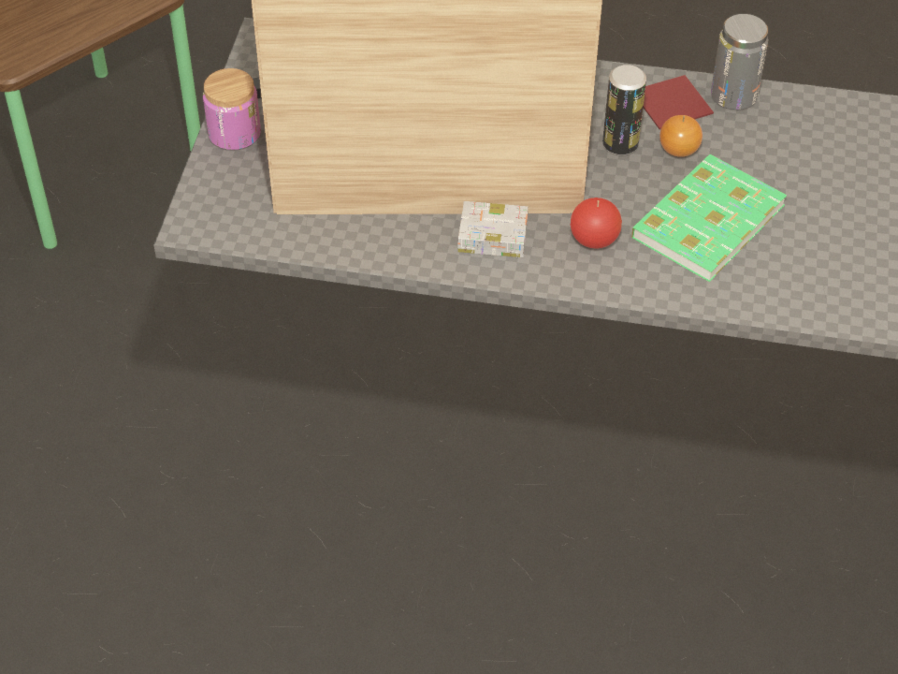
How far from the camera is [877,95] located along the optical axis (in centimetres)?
258.8

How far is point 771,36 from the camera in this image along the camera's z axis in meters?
4.003

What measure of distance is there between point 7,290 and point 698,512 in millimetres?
1464

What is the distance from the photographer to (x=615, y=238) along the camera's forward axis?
2.357 m

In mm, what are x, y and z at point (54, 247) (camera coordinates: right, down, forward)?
(-824, -187, 3554)

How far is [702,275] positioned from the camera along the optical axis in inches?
92.35

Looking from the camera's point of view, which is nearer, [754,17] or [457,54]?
[457,54]

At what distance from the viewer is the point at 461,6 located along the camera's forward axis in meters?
2.138

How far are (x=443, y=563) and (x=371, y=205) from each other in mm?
886

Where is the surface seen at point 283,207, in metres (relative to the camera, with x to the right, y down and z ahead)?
(-0.234, -0.183, 2.408)

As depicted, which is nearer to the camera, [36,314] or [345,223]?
[345,223]

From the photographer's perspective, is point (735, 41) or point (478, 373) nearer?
point (735, 41)

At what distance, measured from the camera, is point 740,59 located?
8.151ft

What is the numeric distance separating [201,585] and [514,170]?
1085 millimetres

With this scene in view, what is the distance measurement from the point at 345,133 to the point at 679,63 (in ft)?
5.934

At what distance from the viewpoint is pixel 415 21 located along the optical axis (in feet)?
7.075

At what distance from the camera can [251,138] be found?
2.494 metres

